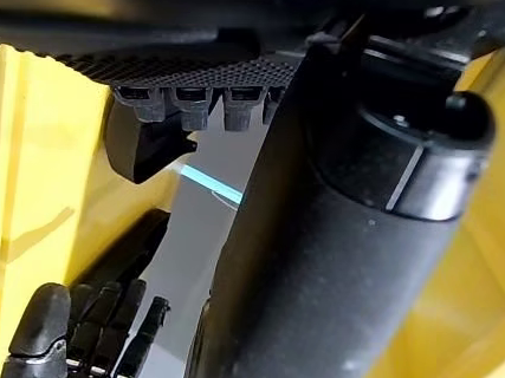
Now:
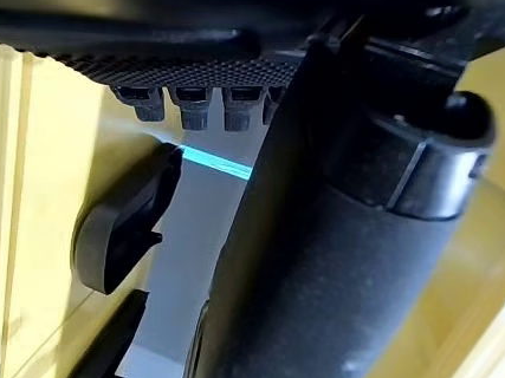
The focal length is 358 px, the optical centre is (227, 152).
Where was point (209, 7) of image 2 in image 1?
on the gripper
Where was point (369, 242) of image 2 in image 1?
on the gripper
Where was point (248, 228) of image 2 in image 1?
on the gripper
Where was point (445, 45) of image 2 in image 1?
on the gripper
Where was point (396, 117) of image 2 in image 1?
on the gripper
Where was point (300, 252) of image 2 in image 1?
on the gripper
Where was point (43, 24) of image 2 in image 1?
on the gripper
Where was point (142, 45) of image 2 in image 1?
on the gripper
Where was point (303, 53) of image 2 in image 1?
on the gripper
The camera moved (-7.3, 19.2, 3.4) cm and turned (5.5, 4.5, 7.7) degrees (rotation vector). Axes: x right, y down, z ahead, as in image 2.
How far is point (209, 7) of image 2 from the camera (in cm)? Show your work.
Match in image 1: it moves with the camera, so can't triangulate
Estimated depth: about 6.2 cm
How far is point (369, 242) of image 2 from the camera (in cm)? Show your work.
Match in image 1: it moves with the camera, so can't triangulate
Estimated depth: about 6.7 cm
